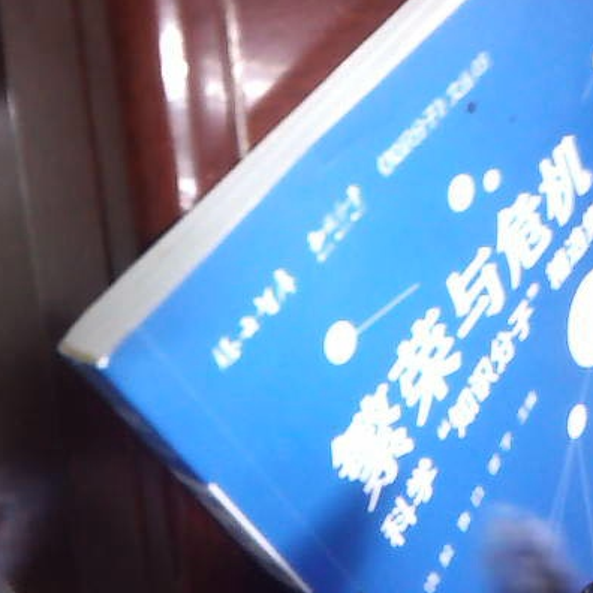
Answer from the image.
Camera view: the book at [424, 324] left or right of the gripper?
It's right for the book at [424, 324].
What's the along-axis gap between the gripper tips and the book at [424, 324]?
4.9 centimetres ahead.
